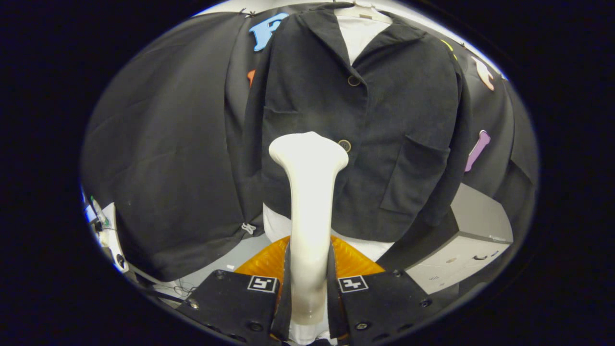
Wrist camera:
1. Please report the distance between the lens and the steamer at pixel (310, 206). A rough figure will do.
Roughly 12 cm.
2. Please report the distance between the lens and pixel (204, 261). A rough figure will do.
Roughly 81 cm.
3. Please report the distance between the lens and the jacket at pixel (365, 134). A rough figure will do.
Roughly 22 cm.
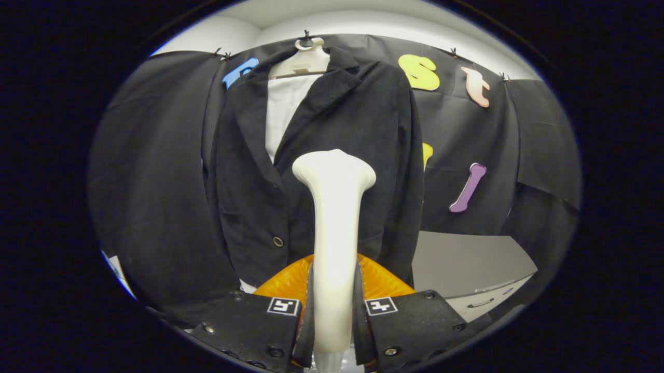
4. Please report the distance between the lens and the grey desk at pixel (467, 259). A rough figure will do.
Roughly 29 cm.
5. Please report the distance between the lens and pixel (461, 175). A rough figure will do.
Roughly 59 cm.
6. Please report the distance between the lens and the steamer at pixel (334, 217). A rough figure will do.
Roughly 12 cm.
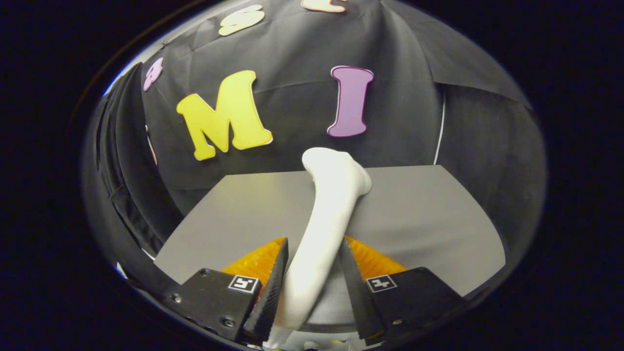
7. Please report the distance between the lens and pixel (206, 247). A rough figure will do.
Roughly 14 cm.
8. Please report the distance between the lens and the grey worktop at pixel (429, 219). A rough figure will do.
Roughly 14 cm.
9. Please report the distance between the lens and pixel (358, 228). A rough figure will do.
Roughly 16 cm.
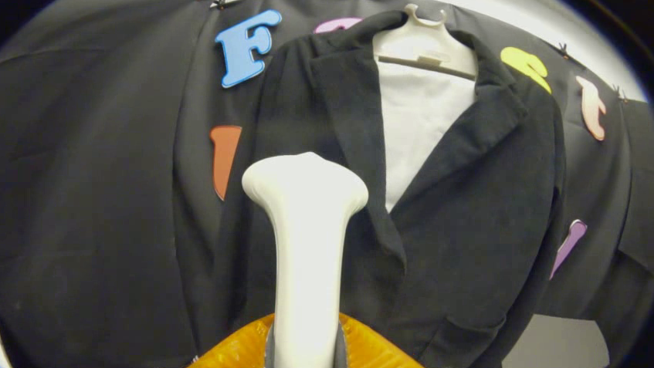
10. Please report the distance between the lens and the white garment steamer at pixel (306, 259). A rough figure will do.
Roughly 12 cm.
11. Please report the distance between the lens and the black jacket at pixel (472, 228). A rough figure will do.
Roughly 22 cm.
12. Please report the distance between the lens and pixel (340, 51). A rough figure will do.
Roughly 24 cm.
